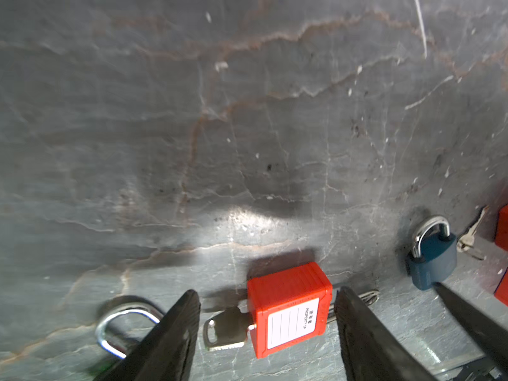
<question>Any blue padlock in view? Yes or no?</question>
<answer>Yes</answer>
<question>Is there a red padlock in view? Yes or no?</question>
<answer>Yes</answer>
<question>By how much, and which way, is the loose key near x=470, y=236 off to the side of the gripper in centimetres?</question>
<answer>Right 17.7 cm</answer>
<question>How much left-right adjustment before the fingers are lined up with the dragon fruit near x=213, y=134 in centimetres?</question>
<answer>Not found</answer>
